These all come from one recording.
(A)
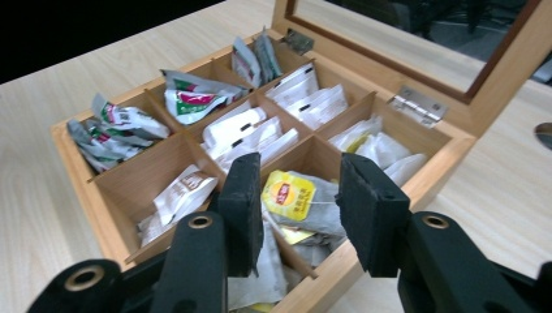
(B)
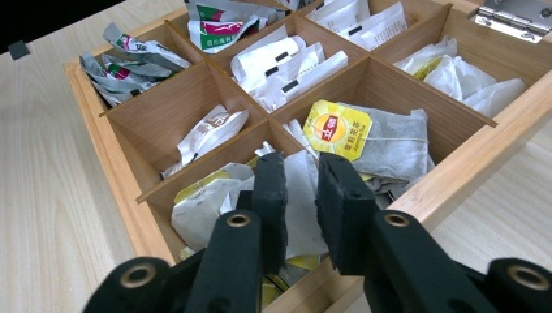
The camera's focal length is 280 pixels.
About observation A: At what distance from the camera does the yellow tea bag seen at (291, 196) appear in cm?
18.6 cm

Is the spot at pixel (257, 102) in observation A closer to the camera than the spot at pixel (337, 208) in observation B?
No

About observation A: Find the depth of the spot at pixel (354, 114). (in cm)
22.5 cm

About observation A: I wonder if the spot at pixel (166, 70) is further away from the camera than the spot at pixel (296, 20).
No

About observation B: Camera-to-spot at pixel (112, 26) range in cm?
19.7 cm

